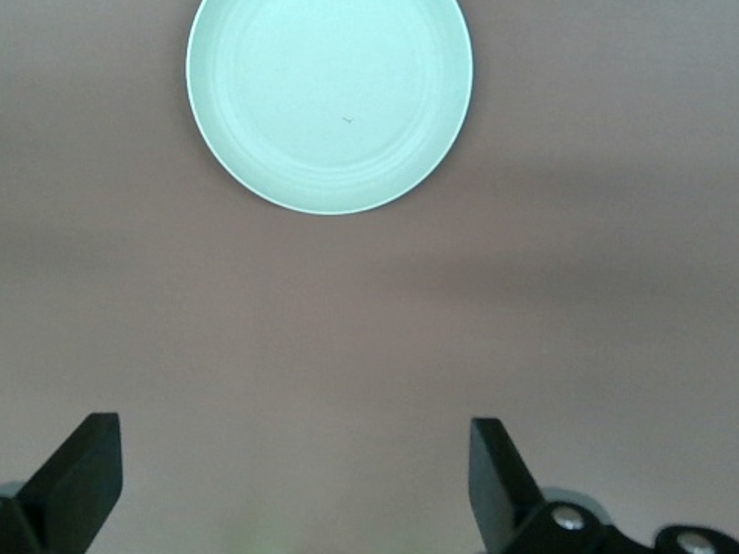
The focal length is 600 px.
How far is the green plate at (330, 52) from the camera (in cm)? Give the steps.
Actual size ≈ 22.6 cm
Edge pixels: (187, 69), (471, 69)
Apparent size = 471 - 187 = 284 px
Depth = focal length * actual size / apparent size = 600 * 22.6 / 284 = 47.7 cm
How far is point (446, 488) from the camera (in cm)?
60.9
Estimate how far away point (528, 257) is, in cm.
53.5
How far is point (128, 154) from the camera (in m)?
0.513
